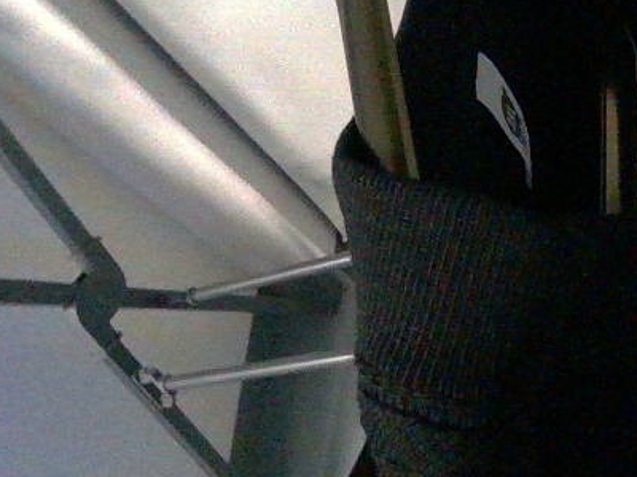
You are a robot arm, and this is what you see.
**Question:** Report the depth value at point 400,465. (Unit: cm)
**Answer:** approx. 6.8 centimeters

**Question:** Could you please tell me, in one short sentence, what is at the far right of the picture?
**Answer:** It is a dark piece of ribbed, knitted-looking fabric.

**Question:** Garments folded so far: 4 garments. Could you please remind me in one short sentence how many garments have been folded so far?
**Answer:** So far, 4 garments have been folded.

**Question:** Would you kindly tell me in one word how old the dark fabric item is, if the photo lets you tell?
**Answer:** Unknown

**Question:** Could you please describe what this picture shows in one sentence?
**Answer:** A dark ribbed fabric item with a pale label fills the right side, with a tan rod tucked into it, while dark bars joined at a round hub and thin metal rods stand against pale material on the left.

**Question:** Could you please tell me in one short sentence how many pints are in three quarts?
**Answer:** There are six pints in three quarts.

